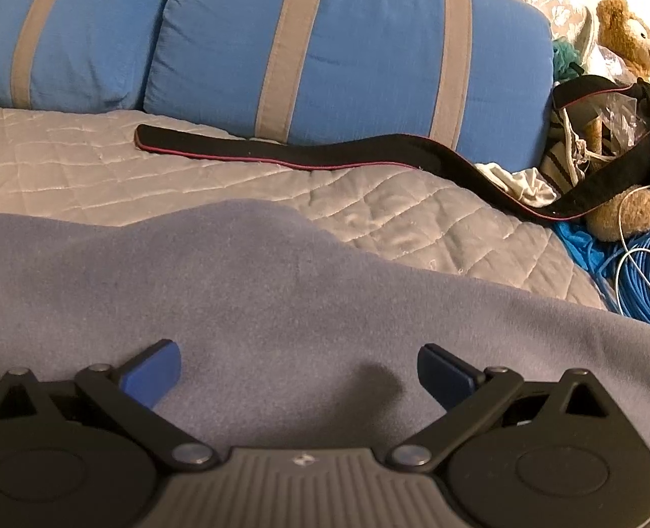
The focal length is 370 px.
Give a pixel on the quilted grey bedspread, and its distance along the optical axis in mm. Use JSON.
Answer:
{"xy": [52, 157], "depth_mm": 278}

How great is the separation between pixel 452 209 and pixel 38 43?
602mm

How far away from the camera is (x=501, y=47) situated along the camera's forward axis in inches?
17.02

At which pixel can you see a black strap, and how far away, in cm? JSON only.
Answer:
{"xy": [303, 157], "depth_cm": 41.1}

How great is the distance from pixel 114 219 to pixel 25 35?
42.0 centimetres

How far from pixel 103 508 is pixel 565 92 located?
64.2 cm

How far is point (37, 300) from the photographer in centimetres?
12.6

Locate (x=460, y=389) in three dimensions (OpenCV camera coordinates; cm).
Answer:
(4.0, 3.7, 9.9)

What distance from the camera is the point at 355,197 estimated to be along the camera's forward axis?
36.5cm

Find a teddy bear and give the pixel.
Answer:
(626, 36)

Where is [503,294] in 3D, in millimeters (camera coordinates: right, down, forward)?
(105, 18, 201)

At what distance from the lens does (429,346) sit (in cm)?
12.7

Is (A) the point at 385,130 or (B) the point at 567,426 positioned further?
(A) the point at 385,130

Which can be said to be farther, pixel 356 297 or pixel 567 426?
pixel 356 297

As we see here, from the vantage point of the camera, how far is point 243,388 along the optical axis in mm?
137

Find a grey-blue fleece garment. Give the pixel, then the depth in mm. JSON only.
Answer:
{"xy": [253, 278], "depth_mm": 177}

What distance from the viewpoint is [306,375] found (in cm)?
14.8

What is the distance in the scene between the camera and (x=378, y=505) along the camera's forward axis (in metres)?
0.045

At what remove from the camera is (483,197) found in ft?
1.470

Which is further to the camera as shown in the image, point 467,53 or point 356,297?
point 467,53

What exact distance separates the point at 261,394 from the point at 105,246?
10.3cm
